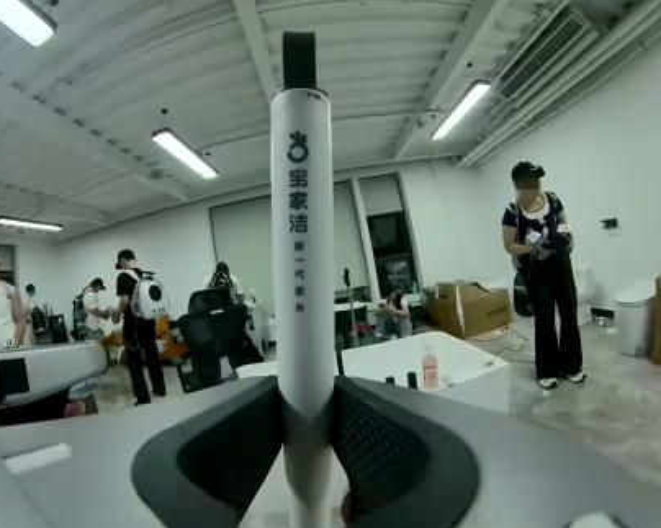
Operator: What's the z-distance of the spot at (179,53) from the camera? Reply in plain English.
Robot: 1.22 m from the camera.
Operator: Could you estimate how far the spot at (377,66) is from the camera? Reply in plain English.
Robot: Somewhere near 1.86 m.
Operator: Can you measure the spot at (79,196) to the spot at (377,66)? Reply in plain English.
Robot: 4.25 m or so.
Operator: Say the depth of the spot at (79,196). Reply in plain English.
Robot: Approximately 2.50 m.
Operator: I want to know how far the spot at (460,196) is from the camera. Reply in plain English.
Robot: That's 3.92 m.
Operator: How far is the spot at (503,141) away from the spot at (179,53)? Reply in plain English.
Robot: The distance is about 4.13 m.
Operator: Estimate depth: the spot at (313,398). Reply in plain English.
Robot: Around 0.11 m.
